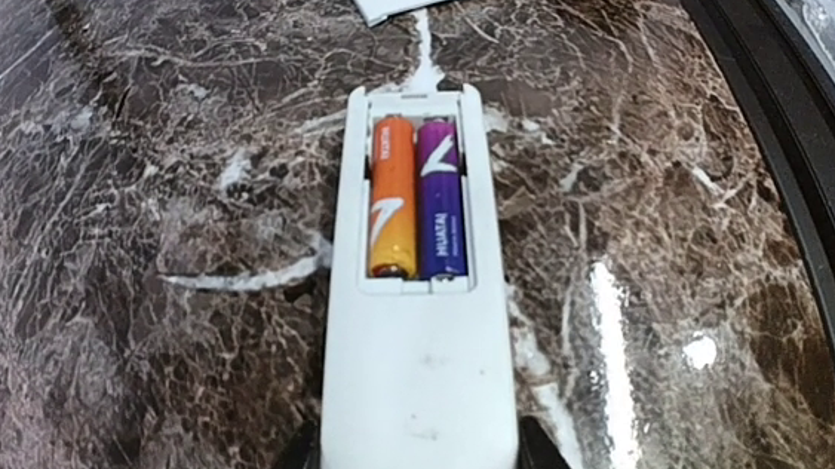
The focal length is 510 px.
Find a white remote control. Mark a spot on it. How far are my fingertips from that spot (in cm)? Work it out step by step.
Where the fingertips would meet: at (421, 442), depth ≈ 9.2 cm
White remote control: at (418, 379), depth ≈ 8.7 cm
Forward = object depth - fingertip depth = 8.7 - 9.2 = -0.5 cm
Right of the fingertips ≈ -0.1 cm
Down from the fingertips ≈ -1.7 cm
Straight-line distance = √(forward² + right² + down²) = √((-0.5)² + (-0.1)² + (-1.7)²) = 1.8 cm
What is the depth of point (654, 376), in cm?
10.2
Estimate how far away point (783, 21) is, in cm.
18.3
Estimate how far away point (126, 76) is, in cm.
18.4
